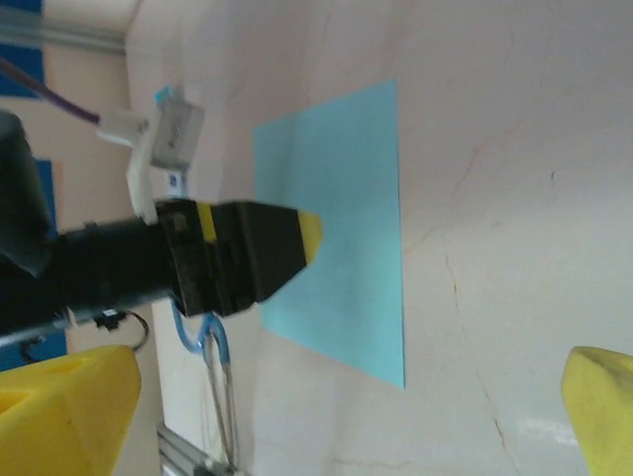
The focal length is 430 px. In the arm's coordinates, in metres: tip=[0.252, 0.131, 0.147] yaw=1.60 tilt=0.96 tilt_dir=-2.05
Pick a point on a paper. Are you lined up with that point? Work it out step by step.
Paper: at (326, 159)
Going straight down, the gripper lands at: (601, 285)
Offset right in the image ≈ -0.193 m
Offset up in the image ≈ 0.063 m
Image right, in the arm's axes = (cos(yaw), sin(yaw)) = (cos(1.60), sin(1.60)) = (-0.029, 1.000)
Image up, in the arm's axes = (-sin(yaw), cos(yaw)) = (-1.000, -0.029)
Move = offset right × image right + offset up × image up = -0.193 × (-0.029, 1.000) + 0.063 × (-1.000, -0.029) = (-0.057, -0.195) m
Goal = tip + move = (0.252, 0.131) + (-0.057, -0.195) = (0.195, -0.064) m
Distance to move = √((-0.057)² + (-0.195)²) = 0.203 m
Lined up (within 0.02 m)? 0.203 ≥ 0.02, so no
